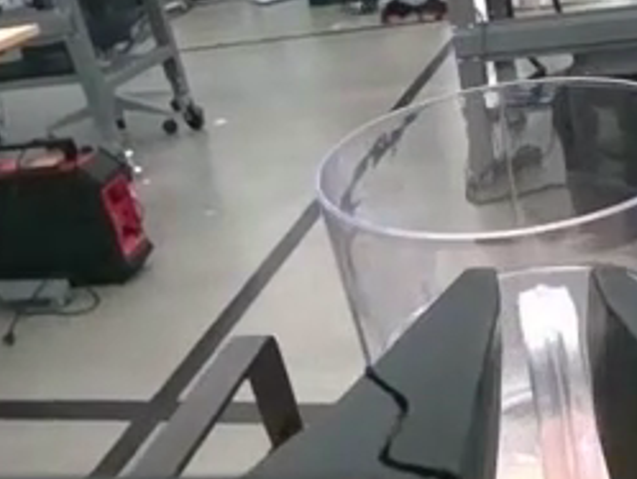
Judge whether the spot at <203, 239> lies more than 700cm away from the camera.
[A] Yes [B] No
B
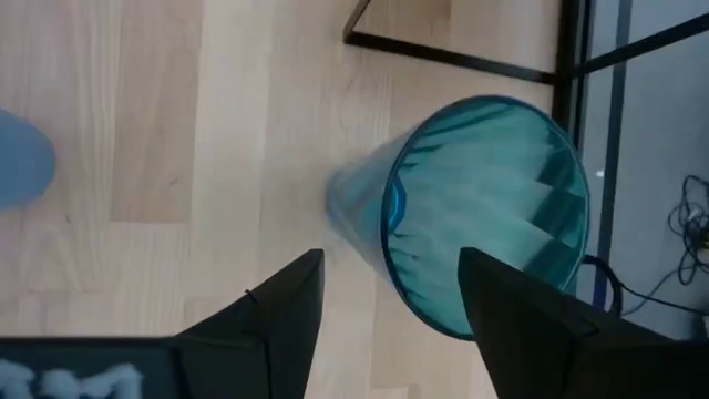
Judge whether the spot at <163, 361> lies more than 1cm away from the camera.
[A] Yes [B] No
A
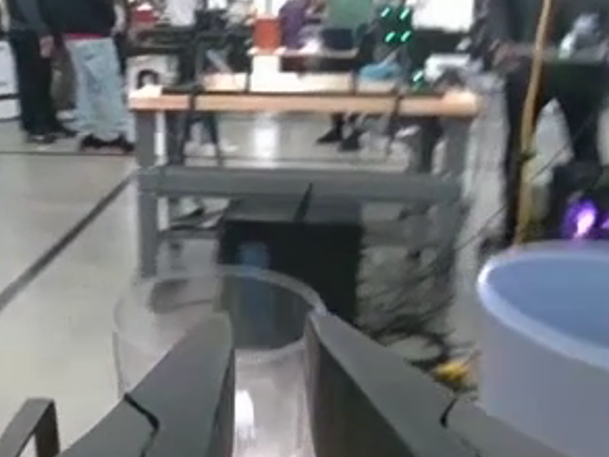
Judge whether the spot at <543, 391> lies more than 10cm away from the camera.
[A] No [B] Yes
B
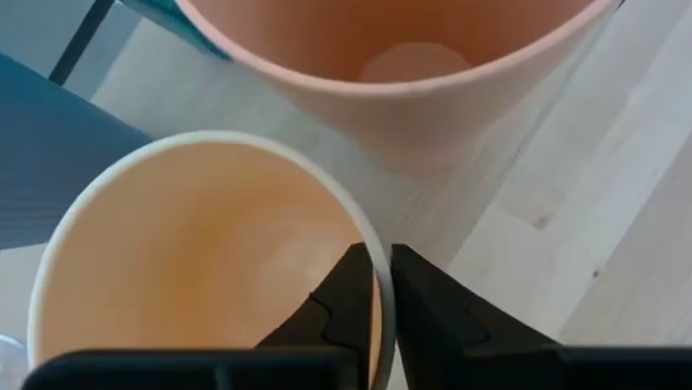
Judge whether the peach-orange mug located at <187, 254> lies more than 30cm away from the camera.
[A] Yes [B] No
B
